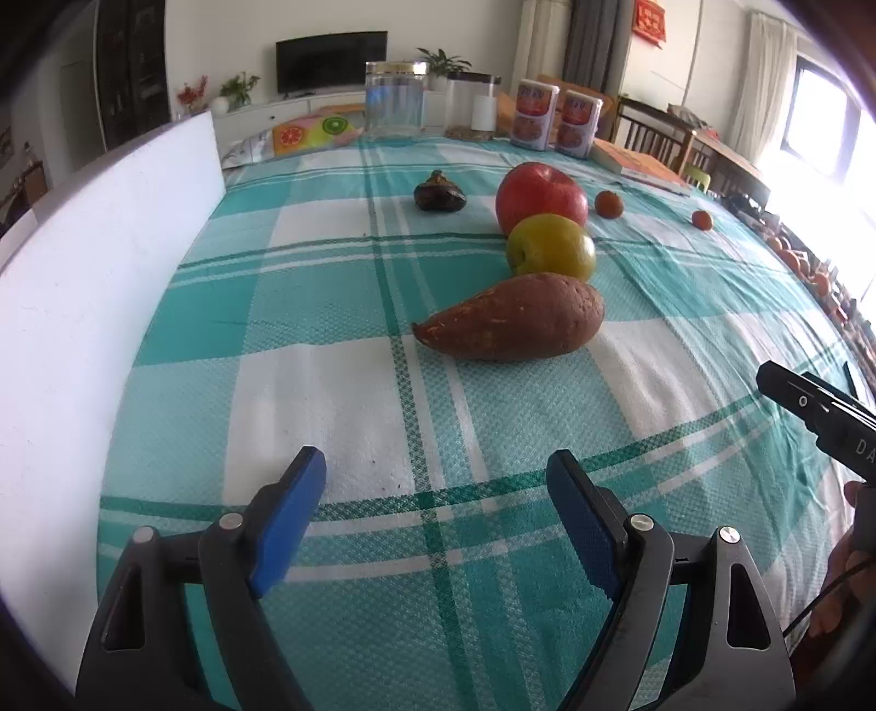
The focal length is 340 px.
Report the depth value at the red apple at (x=534, y=188).

I'd estimate 19.0 cm.

Distance from camera: which is greater, the dark mushroom at (x=439, y=193) or the reddish sweet potato at (x=546, y=314)?

The dark mushroom sits farther back.

open gripper how much for the reddish sweet potato at (x=546, y=314)?

3.5 cm, roughly.

How far is the red apple at (x=534, y=188) away from the dark mushroom at (x=439, y=193)?

Somewhere around 8.0 cm.

